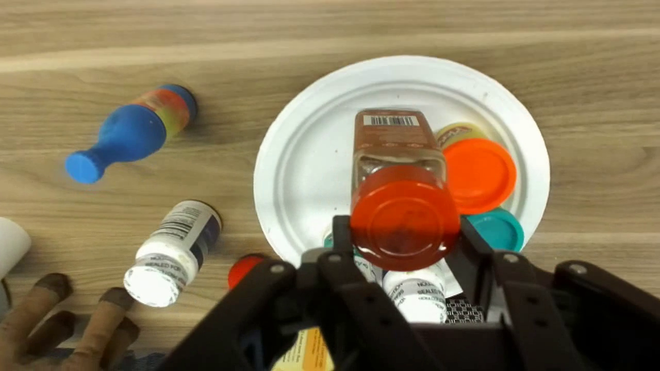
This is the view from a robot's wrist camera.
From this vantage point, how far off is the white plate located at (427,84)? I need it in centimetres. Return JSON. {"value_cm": 25}
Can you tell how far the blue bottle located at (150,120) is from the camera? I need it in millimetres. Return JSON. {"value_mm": 228}
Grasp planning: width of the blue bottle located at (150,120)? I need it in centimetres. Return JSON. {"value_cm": 3}
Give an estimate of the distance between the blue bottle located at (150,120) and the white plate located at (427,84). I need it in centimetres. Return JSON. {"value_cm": 18}
